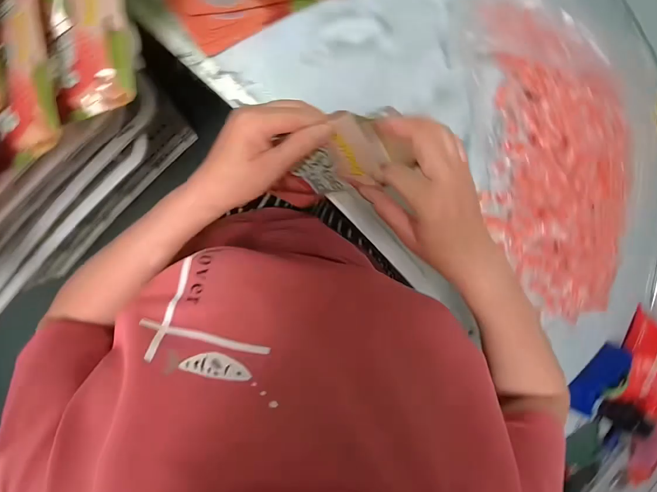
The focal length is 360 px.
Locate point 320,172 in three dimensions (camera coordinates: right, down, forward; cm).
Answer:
(-0.7, -7.0, 34.1)

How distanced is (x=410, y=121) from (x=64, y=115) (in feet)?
0.970

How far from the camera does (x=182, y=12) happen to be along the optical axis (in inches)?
14.94

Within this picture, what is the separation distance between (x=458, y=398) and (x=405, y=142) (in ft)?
0.649

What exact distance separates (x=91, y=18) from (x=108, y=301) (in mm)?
255

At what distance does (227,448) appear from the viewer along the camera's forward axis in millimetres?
162

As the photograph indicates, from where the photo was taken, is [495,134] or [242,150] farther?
[495,134]

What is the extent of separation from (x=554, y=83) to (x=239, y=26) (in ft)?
1.659

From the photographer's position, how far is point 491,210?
54.0 cm

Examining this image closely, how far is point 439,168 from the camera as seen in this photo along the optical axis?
26.8cm

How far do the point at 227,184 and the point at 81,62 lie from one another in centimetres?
17.3

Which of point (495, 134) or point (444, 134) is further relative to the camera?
point (495, 134)

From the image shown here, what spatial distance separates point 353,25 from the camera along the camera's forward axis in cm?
44.8

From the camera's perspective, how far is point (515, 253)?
1.750 ft

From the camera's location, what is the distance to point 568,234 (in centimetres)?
53.5

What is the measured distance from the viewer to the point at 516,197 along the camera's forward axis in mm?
534

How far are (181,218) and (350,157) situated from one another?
15.1 cm

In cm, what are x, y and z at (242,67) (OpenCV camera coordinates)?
(-11.0, -23.6, 42.4)

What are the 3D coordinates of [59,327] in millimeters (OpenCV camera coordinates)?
(-239, 78, 251)

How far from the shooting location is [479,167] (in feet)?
1.733
